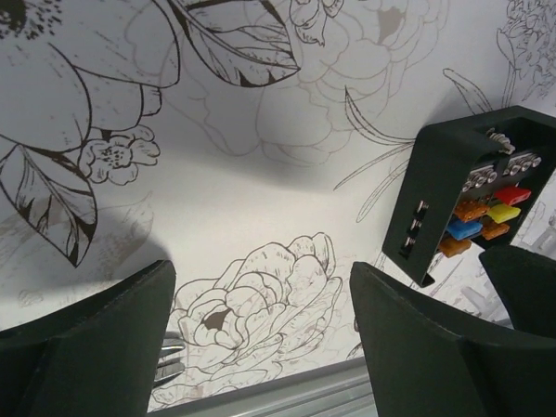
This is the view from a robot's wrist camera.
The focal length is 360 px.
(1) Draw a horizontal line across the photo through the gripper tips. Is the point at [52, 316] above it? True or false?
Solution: False.
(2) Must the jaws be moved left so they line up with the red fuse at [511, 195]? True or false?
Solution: false
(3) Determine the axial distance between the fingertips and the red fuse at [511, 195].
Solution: Looks like 6.0 centimeters.
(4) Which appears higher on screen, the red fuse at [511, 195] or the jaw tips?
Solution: The red fuse at [511, 195] is higher in the photo.
